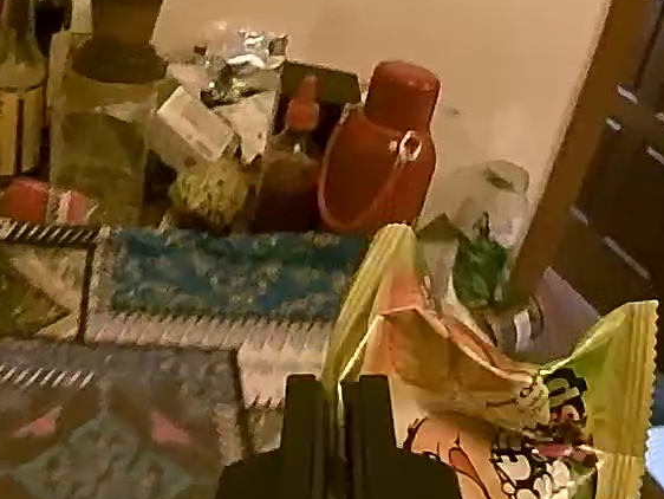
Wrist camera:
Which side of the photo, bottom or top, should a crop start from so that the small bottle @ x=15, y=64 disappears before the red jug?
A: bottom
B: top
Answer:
B
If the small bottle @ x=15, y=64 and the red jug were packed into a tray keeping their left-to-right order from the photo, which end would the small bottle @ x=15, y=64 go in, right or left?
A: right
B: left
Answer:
B
